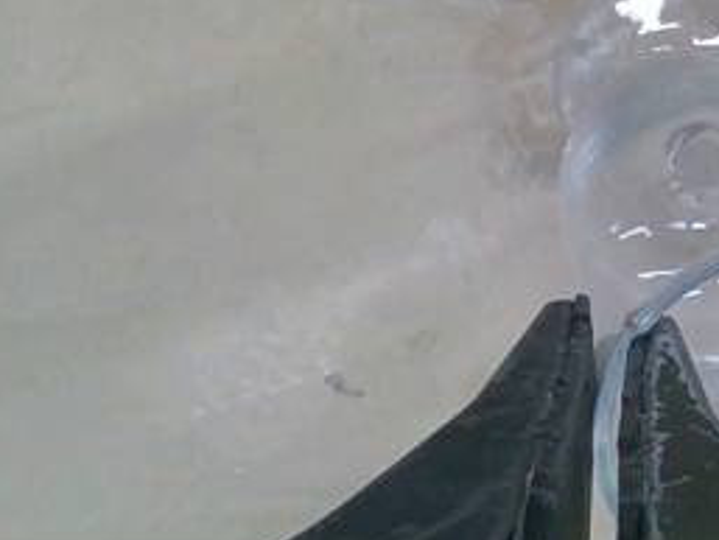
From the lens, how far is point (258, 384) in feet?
1.21

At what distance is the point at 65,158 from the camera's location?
373mm

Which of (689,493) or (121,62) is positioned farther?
(121,62)

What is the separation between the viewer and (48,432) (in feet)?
1.18

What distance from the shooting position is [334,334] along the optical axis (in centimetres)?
37.4

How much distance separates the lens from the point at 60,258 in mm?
368

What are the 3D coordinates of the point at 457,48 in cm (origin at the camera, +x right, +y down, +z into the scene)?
(3.2, -7.2, 39.6)

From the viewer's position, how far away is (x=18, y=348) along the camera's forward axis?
0.36 metres

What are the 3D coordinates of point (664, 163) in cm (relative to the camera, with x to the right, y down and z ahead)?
(10.2, -3.5, 39.8)

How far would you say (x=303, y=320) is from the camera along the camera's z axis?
0.37m

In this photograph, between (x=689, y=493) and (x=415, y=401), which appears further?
(x=415, y=401)

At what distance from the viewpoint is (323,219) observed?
38.0 cm

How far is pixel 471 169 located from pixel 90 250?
0.11 m

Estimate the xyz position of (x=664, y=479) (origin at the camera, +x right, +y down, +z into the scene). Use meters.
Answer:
(0.023, 0.016, 0.090)

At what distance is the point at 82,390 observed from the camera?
362 millimetres

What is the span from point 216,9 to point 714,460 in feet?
1.03

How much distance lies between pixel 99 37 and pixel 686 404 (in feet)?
0.99

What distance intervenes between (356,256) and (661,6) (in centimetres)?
14.0

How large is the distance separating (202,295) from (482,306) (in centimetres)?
8.2

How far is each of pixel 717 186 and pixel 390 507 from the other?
33.2 centimetres
